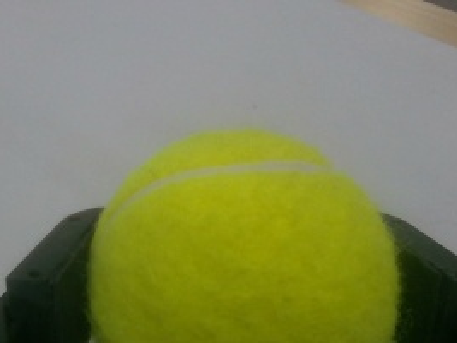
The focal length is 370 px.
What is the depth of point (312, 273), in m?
0.064
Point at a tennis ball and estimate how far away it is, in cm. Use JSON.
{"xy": [243, 273], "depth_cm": 6.3}
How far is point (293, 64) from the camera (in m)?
0.204
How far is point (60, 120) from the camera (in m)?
0.166
